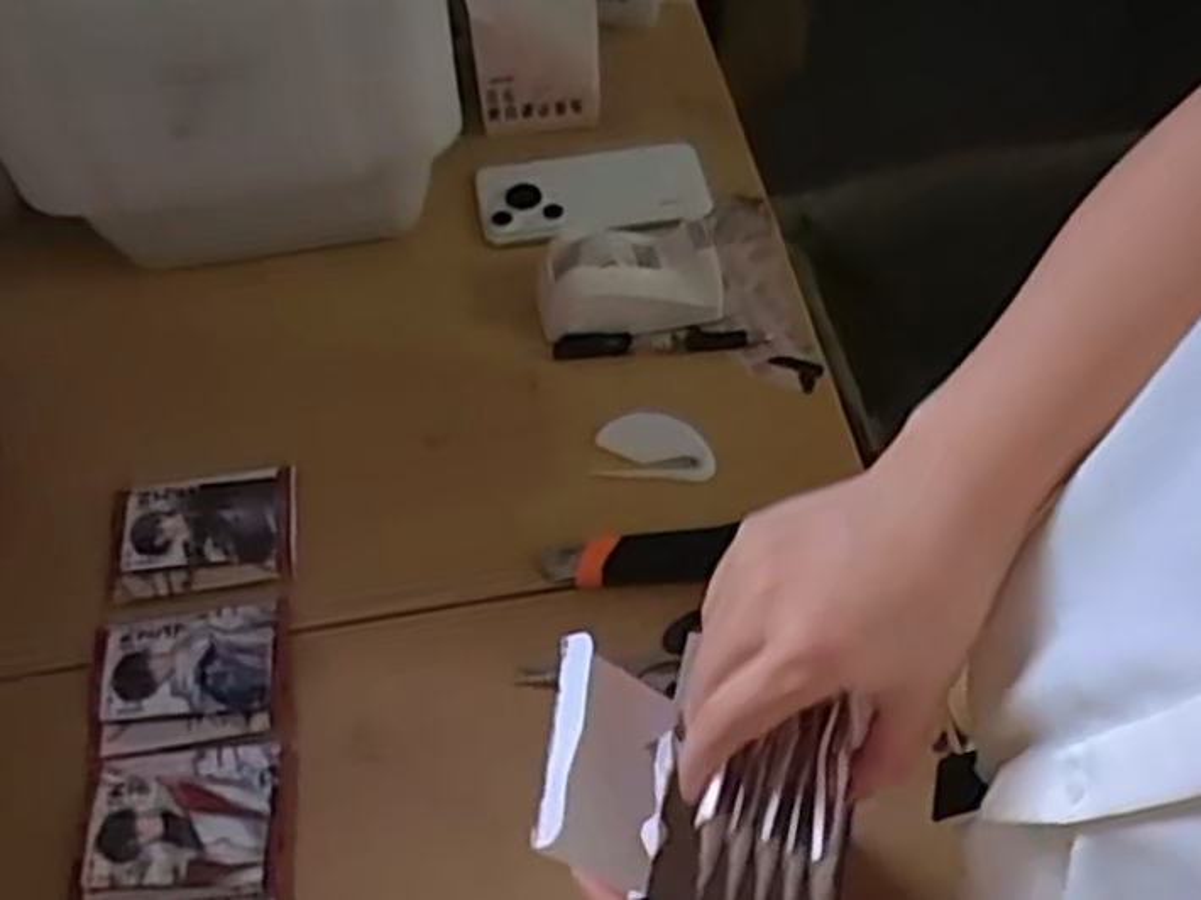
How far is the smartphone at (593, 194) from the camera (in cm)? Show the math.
Edge pixels: (479, 209), (705, 177)
Actual size parallel to the image plane: about 15.9 cm
Size in the image = sqrt((705 - 479)^2 + (209 - 177)^2) = 228 px
Focal length: about 1130 px
Distance from the camera = focal length * actual size / size in the image = 1130 * 15.9 / 228 = 78.8 cm
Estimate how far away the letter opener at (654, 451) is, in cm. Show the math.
Edge pixels: (594, 443), (713, 451)
Actual size parallel to the image plane: about 7.2 cm
Size in the image = sqrt((713 - 594)^2 + (451 - 443)^2) = 119 px
Distance from the camera = focal length * actual size / size in the image = 1130 * 7.2 / 119 = 68.4 cm
